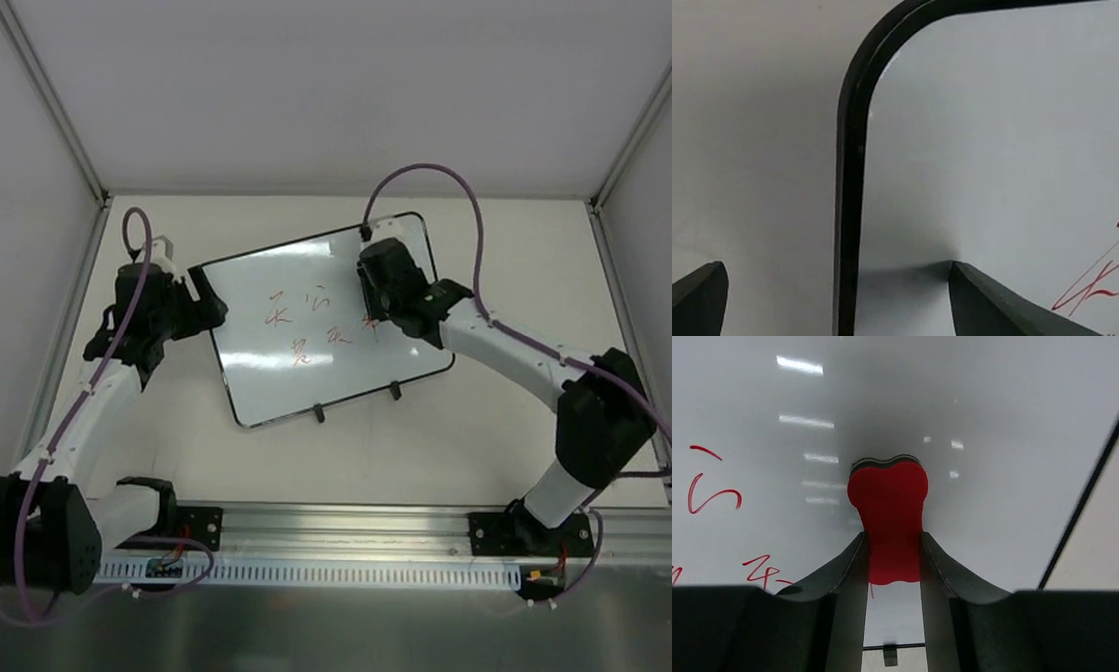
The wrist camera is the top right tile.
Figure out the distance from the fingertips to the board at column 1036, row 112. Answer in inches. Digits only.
2.9
